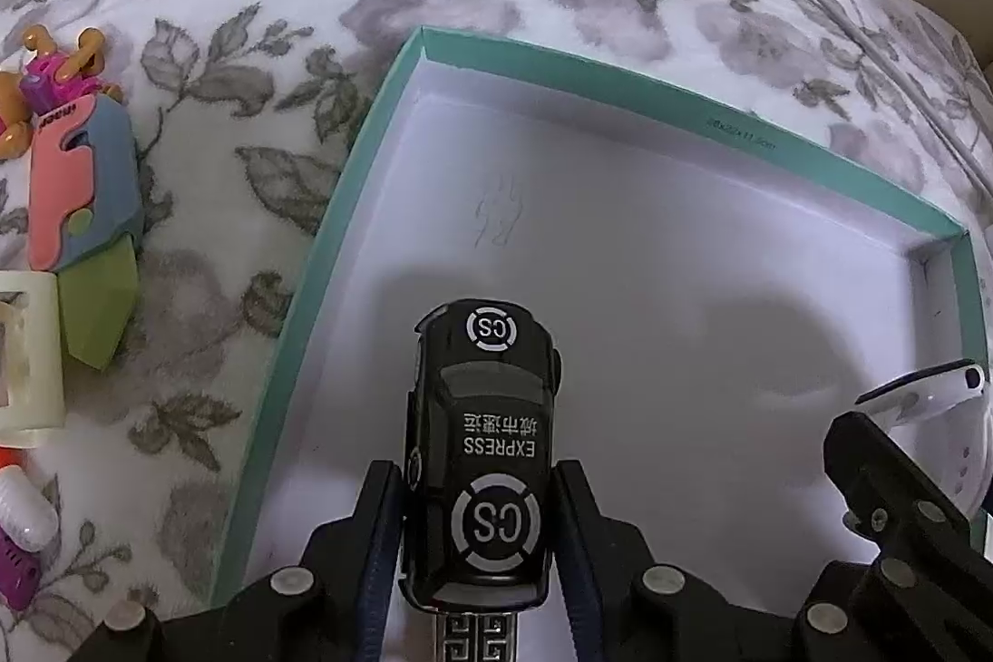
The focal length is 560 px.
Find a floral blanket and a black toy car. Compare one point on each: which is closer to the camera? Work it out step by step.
Floral blanket: pixel (257, 4), depth ≈ 19.9 cm
Black toy car: pixel (489, 368), depth ≈ 11.5 cm
Comparison: 11.5 < 19.9
Closer to the camera: black toy car
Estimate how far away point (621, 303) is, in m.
0.165
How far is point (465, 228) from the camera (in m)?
0.169
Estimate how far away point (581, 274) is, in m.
0.167
